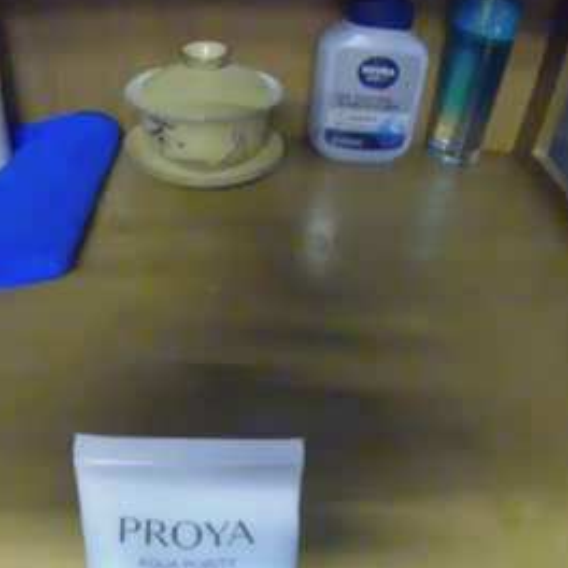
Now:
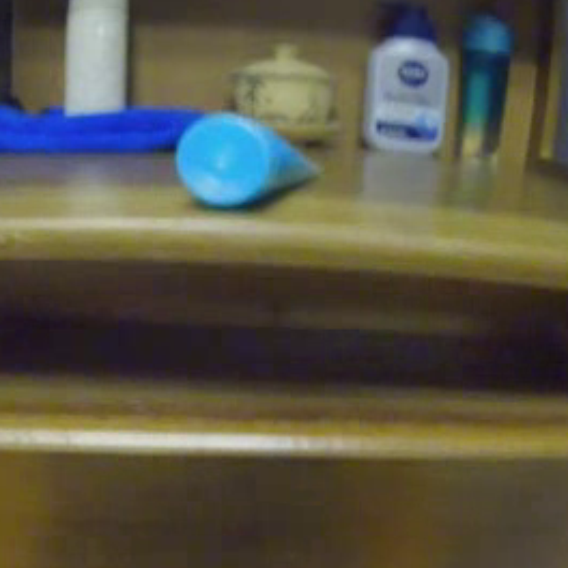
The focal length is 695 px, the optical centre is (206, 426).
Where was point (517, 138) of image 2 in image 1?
[506, 126]
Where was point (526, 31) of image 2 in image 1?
[540, 0]
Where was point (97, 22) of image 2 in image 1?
out of view
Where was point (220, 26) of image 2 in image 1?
[118, 9]
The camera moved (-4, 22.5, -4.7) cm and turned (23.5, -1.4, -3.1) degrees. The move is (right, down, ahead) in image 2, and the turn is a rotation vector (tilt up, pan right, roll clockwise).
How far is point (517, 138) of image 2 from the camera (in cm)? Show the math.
Same point in image 1: (506, 126)
Lens distortion: too large to triangulate
Depth by eye ~ 47.5 cm
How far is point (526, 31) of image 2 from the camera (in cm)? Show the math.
Same point in image 1: (540, 0)
Lens distortion: too large to triangulate
Depth by eye ~ 41.9 cm
